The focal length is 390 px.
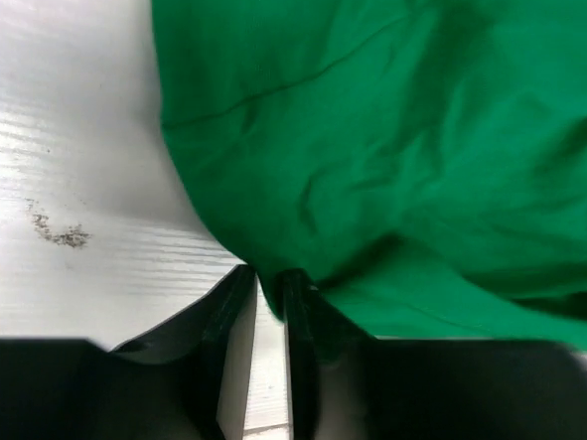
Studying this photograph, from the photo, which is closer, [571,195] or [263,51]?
[263,51]

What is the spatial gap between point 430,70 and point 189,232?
0.317 ft

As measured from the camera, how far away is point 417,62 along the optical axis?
120mm

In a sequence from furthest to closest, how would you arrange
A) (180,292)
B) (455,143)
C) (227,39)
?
(180,292), (455,143), (227,39)

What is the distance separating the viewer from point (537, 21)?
0.11 meters

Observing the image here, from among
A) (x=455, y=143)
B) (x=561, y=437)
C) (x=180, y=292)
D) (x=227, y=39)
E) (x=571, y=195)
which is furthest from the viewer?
(x=571, y=195)

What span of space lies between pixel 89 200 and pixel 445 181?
0.12 metres

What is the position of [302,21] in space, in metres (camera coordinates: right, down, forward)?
(0.002, -0.052, 0.103)

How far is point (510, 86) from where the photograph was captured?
122 mm

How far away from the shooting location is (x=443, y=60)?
0.12 meters

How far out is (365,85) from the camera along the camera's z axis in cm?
11.8

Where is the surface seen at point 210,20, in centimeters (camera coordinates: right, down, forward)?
(-2.1, -5.0, 9.8)

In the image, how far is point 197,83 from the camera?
0.11 metres

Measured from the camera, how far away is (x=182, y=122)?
113mm

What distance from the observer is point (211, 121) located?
0.365 ft

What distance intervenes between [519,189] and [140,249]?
0.15 metres

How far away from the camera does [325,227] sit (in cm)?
14.7

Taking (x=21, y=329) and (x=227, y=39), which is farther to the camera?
(x=21, y=329)

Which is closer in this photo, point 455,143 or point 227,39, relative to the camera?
point 227,39

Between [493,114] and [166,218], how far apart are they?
0.375 ft

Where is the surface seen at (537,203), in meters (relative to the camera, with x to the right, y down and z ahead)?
(0.109, -0.007, 0.174)

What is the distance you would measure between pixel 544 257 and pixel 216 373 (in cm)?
19.5

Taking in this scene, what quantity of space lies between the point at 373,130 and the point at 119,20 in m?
0.08
